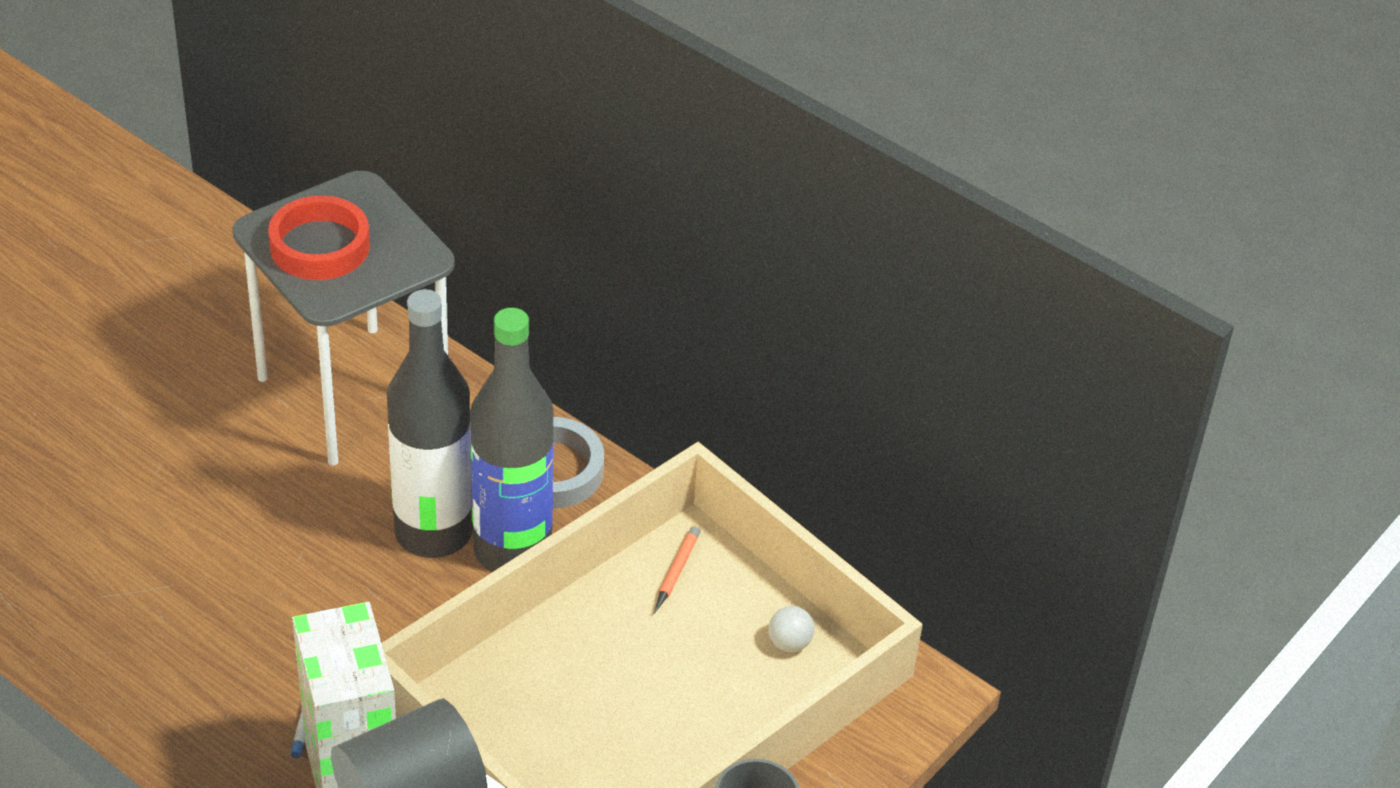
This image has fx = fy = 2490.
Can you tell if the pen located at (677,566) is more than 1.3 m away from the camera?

Yes.

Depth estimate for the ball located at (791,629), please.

Around 2.30 m.

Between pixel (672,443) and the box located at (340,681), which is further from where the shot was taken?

Pixel (672,443).

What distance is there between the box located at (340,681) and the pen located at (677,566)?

Around 0.43 m.

